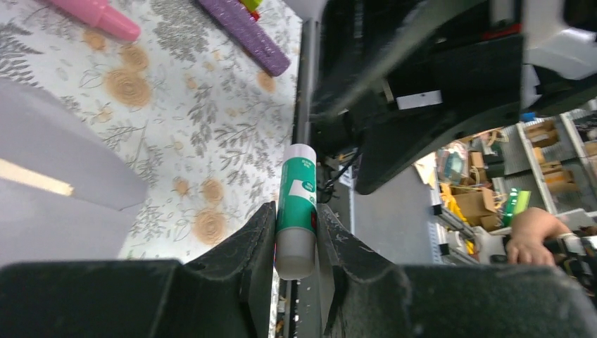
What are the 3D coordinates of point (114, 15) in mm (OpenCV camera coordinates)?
(-189, -160, 305)

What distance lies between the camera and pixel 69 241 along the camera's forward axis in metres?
0.242

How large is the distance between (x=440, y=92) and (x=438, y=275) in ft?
0.662

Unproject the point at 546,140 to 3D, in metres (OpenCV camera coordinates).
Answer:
(2.845, -0.366, 3.451)

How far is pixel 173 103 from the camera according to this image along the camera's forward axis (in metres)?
0.353

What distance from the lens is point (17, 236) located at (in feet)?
0.725

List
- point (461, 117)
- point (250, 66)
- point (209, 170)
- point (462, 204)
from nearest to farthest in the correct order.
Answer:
point (461, 117) → point (209, 170) → point (250, 66) → point (462, 204)

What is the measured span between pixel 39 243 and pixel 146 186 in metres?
0.094

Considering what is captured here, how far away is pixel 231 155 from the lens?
39.2 cm

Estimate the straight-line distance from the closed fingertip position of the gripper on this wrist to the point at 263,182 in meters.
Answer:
0.272

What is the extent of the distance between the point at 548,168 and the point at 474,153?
2.654 ft

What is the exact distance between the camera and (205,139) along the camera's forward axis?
0.370 m

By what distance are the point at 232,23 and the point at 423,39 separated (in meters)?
0.365

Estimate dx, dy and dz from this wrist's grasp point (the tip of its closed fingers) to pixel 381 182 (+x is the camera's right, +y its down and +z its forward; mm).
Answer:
(55, -12, 49)

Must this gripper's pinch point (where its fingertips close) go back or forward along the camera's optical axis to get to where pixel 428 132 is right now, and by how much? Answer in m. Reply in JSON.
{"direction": "forward", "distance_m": 0.051}

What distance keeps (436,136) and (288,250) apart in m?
0.128

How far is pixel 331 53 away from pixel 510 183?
4.162 metres

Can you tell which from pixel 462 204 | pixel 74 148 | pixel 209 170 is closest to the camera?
pixel 74 148

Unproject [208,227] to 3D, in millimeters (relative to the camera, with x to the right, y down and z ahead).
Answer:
(-101, 61, 336)

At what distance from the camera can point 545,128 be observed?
11.425 ft

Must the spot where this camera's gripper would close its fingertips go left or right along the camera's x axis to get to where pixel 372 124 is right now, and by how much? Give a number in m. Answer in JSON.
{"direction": "right", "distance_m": 0.057}

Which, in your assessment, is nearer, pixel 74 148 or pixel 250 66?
pixel 74 148

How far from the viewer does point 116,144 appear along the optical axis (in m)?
0.293

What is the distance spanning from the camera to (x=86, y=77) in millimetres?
292

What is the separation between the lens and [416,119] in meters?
0.212

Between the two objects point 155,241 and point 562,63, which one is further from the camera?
point 155,241

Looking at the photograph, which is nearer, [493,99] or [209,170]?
[493,99]
